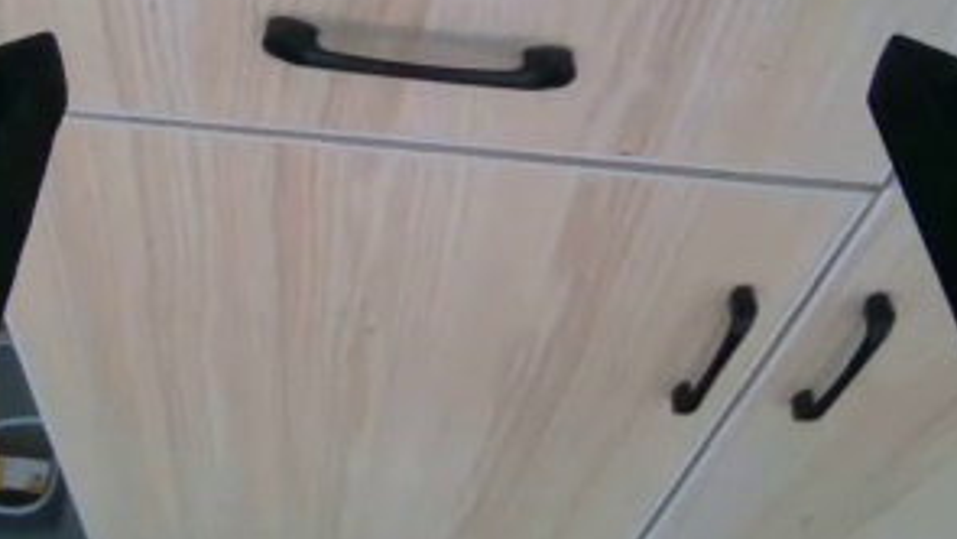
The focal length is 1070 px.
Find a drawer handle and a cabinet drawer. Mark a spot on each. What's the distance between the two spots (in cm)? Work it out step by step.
Drawer handle: at (546, 73), depth: about 44.6 cm
Cabinet drawer: at (358, 345), depth: about 63.9 cm
Offset across the image: about 17.8 cm
Depth offset = 63.9 - 44.6 = 19.3 cm
Straight-line distance = sqrt(offset across the image^2 + depth offset^2) = sqrt(17.8^2 + 19.3^2) = 26.3 cm
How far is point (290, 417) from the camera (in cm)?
71.4
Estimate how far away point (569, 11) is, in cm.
43.5
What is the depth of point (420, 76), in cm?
44.0
